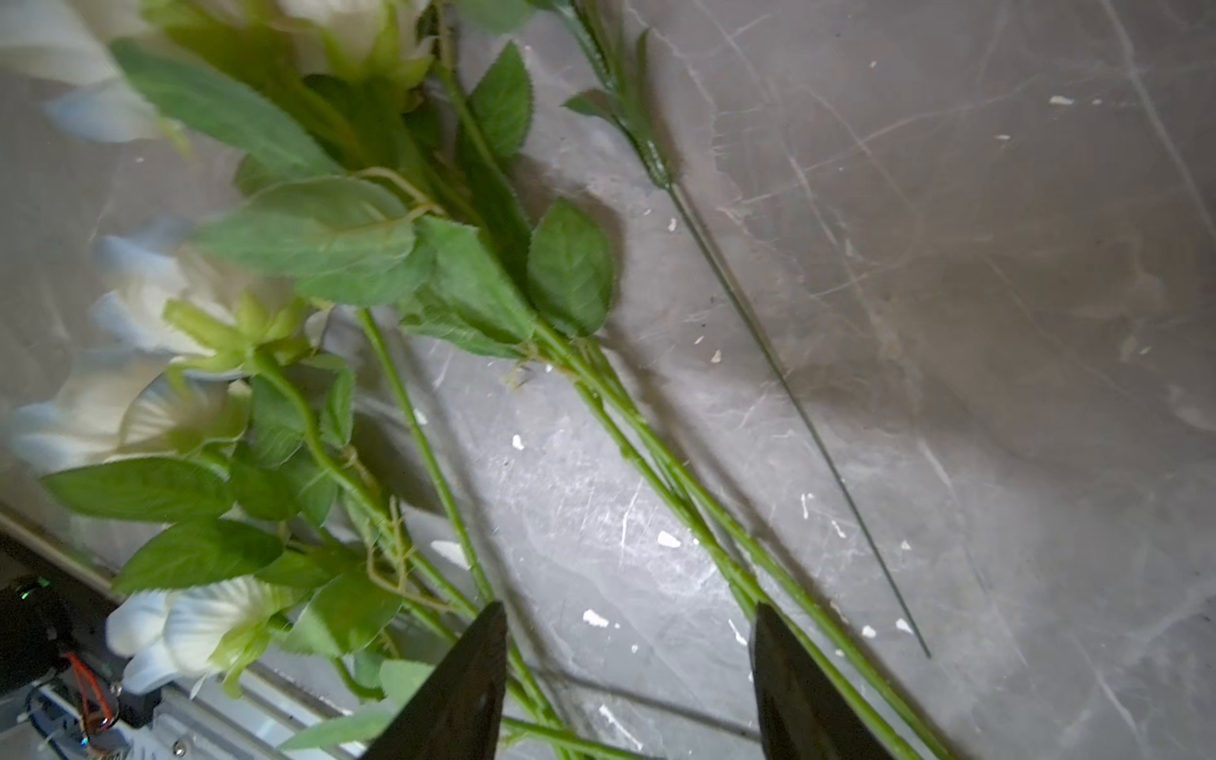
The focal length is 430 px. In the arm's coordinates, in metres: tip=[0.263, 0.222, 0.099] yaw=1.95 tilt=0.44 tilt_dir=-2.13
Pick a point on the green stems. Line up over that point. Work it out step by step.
Green stems: at (684, 486)
Spot straight below the gripper: (675, 497)
Error right in the image ≈ 0.002 m
Error up in the image ≈ 0.002 m
Image right, in the arm's axes = (cos(yaw), sin(yaw)) = (cos(1.95), sin(1.95)) = (-0.370, 0.929)
Image up, in the arm's axes = (-sin(yaw), cos(yaw)) = (-0.929, -0.370)
Move = error right · image right + error up · image up = 0.002 · (-0.370, 0.929) + 0.002 · (-0.929, -0.370) = (-0.003, 0.001) m
Target = tip + move = (0.263, 0.222) + (-0.003, 0.001) = (0.260, 0.223) m
Distance to move = √((-0.003)² + 0.001²) = 0.003 m
Lined up already (within 0.02 m)? 0.003 < 0.02, so yes
